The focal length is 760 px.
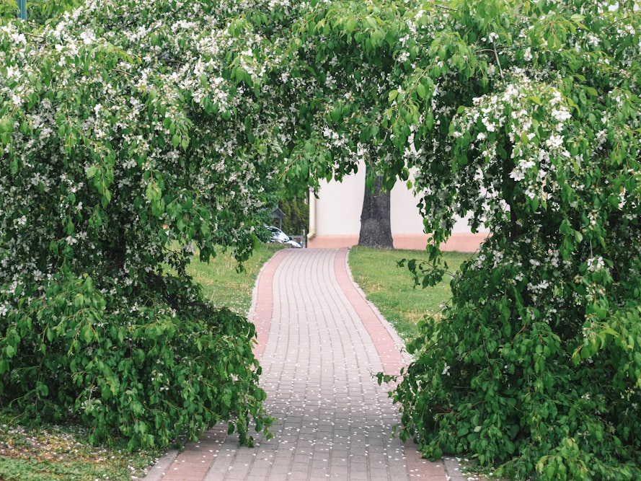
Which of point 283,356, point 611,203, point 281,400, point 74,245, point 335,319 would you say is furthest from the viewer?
point 335,319

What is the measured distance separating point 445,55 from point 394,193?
25187 millimetres

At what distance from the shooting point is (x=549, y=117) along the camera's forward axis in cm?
489

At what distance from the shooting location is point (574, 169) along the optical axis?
473 centimetres

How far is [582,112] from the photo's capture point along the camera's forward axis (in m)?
5.37

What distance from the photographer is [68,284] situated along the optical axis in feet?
18.8

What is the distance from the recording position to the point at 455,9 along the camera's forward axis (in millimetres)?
5249

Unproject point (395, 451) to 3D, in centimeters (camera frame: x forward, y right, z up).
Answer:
(642, 63, -177)

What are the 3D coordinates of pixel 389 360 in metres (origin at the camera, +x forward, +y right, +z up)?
(10.42, 0.94, -1.64)

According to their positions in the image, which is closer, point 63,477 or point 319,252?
point 63,477

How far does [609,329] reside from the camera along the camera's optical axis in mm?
4873

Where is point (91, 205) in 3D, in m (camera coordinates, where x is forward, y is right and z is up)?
(5.85, -1.76, 0.27)

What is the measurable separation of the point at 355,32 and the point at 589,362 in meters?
3.02

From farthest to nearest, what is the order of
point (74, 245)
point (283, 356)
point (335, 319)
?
point (335, 319)
point (283, 356)
point (74, 245)

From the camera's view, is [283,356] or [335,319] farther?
[335,319]

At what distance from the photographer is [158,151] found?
18.6 feet

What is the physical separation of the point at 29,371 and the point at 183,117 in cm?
255

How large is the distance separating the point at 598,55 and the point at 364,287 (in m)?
13.1

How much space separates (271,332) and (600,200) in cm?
798

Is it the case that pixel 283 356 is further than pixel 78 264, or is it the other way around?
pixel 283 356

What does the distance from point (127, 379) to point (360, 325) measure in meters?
7.83

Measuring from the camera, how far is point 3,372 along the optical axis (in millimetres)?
5865

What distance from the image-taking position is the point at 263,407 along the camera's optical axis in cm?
783
